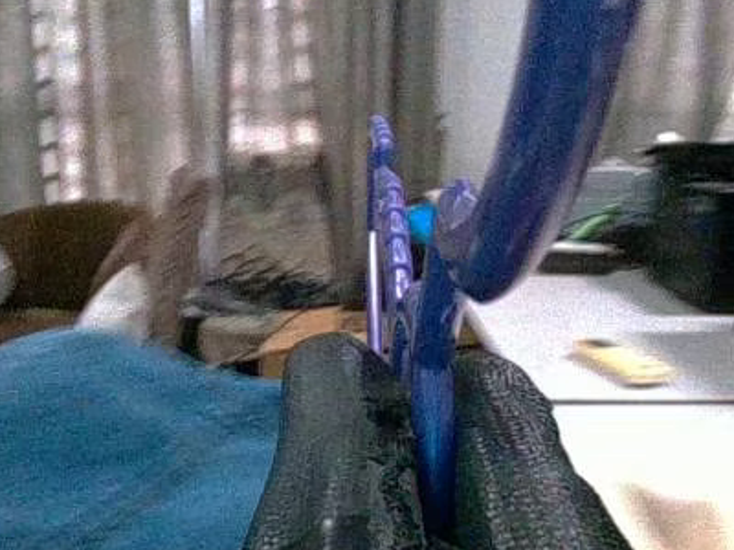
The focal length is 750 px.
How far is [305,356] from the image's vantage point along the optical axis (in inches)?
3.42

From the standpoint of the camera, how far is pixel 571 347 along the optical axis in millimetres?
878

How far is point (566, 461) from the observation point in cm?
7.0

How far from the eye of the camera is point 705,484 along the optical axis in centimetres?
55.1

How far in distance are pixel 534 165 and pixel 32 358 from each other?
23.5 centimetres

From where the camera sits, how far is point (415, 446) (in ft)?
0.238

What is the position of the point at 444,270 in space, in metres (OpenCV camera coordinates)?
(0.008, 0.000, 0.073)

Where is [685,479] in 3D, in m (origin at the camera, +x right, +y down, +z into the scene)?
(0.246, 0.159, 0.565)

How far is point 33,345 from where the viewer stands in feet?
0.854

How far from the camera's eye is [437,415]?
76mm

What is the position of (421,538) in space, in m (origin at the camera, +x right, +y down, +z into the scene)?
(0.005, 0.023, 0.062)

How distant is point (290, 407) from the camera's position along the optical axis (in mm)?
78

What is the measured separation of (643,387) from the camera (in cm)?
76.0
